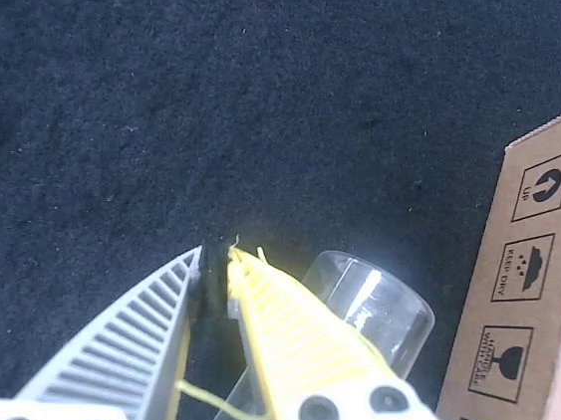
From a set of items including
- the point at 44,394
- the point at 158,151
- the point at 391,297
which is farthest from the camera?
the point at 158,151

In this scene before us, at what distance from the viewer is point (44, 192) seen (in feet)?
0.51

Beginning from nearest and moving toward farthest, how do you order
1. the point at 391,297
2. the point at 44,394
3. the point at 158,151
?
the point at 44,394 → the point at 391,297 → the point at 158,151

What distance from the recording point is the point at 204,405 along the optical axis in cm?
15.1

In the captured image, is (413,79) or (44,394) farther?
(413,79)

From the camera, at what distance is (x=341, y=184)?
180 mm

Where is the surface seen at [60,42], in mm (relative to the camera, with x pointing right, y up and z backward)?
(-85, 65, -170)

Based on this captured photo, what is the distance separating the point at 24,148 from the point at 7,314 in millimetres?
57

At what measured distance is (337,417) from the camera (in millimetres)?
76

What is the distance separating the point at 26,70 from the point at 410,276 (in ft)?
0.54

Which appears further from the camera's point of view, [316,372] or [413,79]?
[413,79]

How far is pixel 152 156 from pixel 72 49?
53 millimetres

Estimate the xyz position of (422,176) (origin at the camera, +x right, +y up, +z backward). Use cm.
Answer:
(5.8, 1.4, -18.8)

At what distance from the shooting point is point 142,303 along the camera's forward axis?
10.8 centimetres

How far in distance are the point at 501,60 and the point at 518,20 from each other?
2.6 cm

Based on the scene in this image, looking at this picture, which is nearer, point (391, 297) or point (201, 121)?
point (391, 297)

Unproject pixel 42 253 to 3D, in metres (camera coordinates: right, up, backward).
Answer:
(-0.081, -0.015, -0.151)

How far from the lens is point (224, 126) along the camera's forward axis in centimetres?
17.6

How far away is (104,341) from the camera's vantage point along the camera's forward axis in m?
0.10

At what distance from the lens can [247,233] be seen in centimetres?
16.7

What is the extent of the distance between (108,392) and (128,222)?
0.09 m

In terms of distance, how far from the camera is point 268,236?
16.9 cm
